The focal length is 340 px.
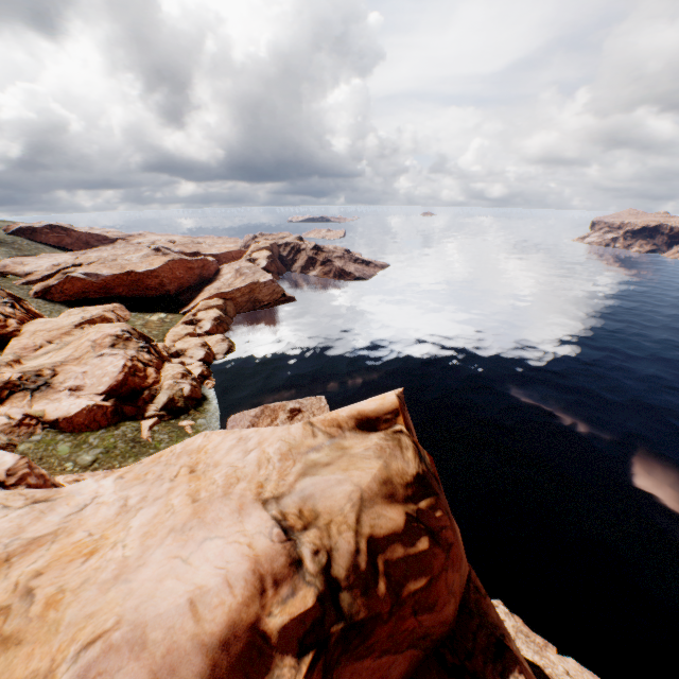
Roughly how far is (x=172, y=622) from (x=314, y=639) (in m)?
3.18

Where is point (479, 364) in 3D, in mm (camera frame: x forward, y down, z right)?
(58594, 4303, 24078)

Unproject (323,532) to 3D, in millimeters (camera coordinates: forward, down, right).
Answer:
(9773, 5543, -473)

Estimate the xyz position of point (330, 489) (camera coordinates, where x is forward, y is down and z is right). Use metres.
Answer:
(11.12, 4.92, -0.30)

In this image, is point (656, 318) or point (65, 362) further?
point (656, 318)

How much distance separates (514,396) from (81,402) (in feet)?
183

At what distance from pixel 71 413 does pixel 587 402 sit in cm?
6550

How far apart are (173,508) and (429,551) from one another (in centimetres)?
802

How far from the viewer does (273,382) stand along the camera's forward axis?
5338 cm

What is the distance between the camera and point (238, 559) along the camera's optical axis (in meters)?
8.66

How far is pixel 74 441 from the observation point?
116ft

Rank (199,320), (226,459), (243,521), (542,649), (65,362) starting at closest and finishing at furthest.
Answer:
(243,521) → (226,459) → (542,649) → (65,362) → (199,320)

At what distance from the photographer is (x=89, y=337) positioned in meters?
47.6

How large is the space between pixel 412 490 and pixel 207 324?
209 feet

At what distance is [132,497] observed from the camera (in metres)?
10.8

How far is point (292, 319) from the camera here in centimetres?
7775

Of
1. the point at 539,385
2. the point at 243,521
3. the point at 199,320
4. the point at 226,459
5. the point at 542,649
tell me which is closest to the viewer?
the point at 243,521

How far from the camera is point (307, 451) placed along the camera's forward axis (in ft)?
40.7

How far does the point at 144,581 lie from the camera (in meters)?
7.98

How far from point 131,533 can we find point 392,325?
68140 millimetres

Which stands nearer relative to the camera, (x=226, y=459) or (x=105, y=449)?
(x=226, y=459)

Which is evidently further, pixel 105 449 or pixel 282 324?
pixel 282 324

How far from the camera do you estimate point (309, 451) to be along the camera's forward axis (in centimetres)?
1243
